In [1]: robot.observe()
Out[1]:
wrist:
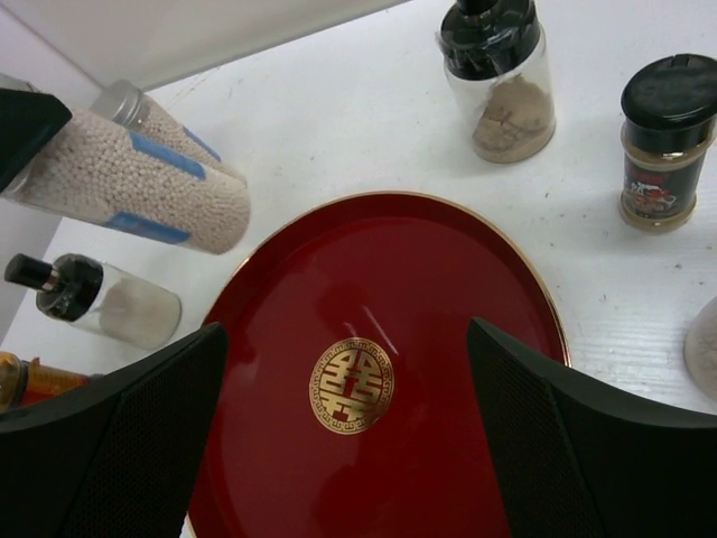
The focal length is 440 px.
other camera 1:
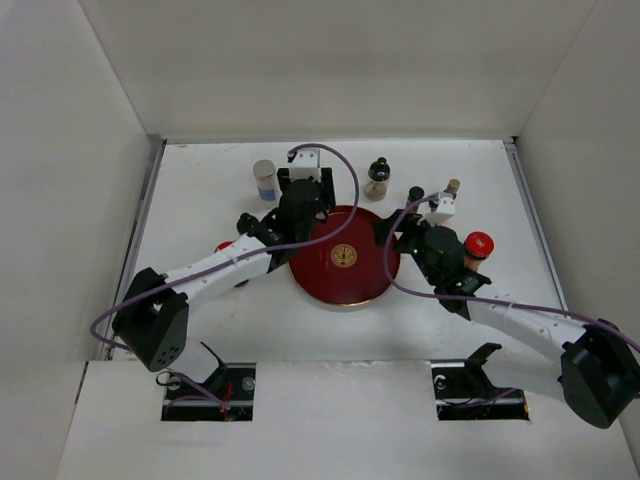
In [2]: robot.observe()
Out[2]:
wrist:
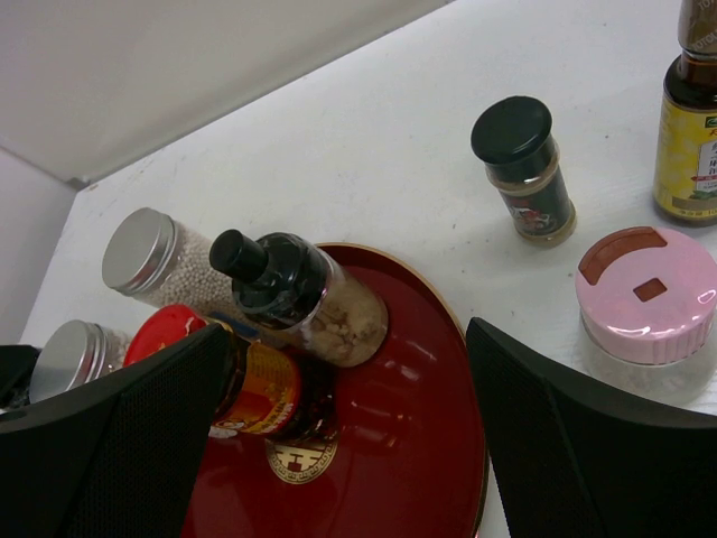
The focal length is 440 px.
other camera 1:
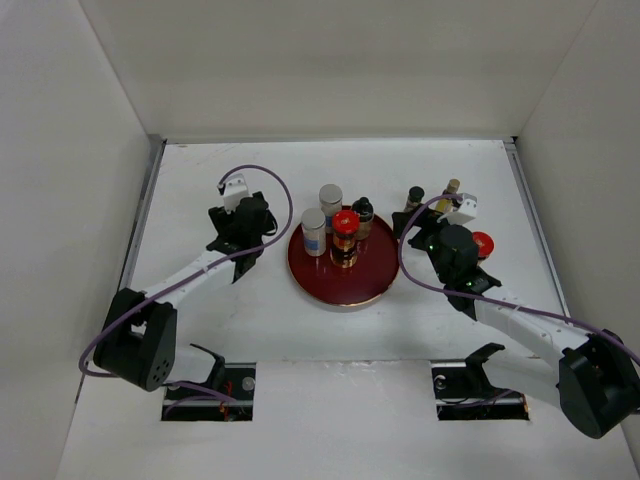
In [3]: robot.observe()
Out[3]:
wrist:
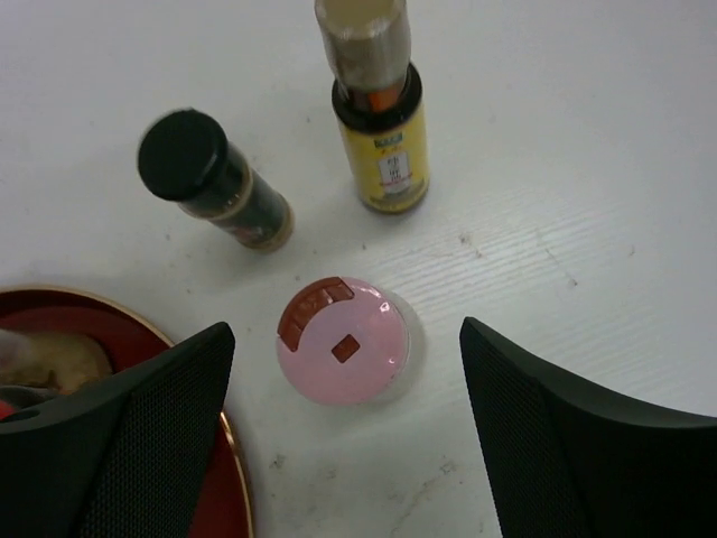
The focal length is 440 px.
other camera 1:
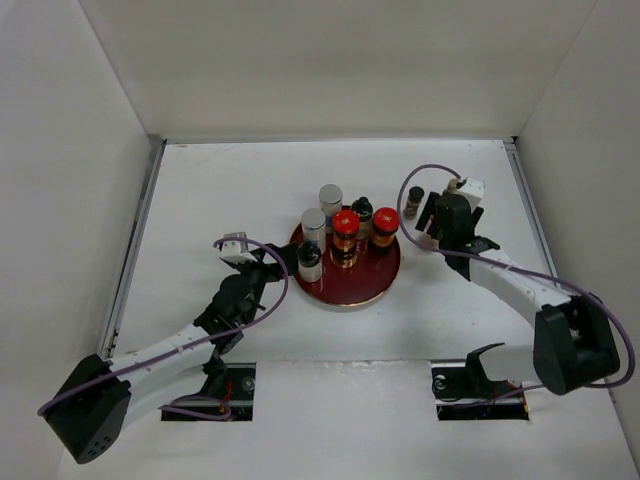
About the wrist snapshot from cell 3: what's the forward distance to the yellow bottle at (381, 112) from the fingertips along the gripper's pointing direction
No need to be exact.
3 inches

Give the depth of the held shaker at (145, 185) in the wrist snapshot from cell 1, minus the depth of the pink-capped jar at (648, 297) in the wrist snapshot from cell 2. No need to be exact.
3 inches

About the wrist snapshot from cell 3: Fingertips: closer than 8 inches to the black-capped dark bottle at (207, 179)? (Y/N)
Y

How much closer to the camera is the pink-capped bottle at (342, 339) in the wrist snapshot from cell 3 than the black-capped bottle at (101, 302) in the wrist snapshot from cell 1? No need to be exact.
9 inches

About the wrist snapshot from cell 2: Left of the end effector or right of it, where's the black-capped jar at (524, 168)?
right

